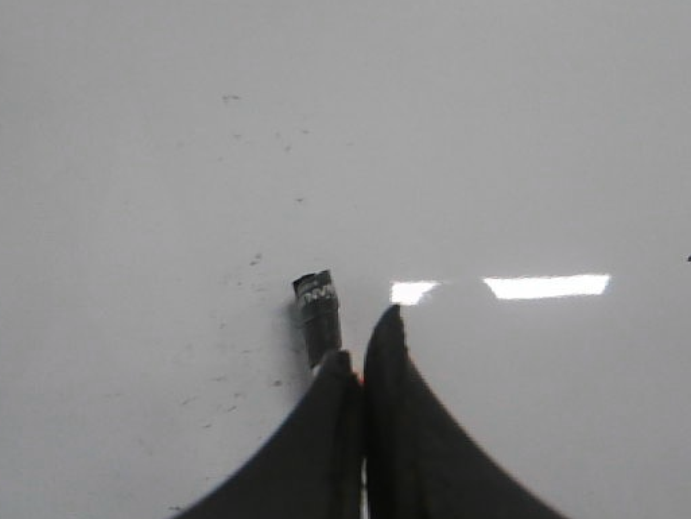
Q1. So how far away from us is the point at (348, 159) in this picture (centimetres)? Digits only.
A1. 36.4

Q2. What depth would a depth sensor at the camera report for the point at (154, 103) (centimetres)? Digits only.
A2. 36.7

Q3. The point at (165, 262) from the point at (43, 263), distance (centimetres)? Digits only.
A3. 6.3

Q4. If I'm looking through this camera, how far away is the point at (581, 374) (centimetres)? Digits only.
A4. 35.4

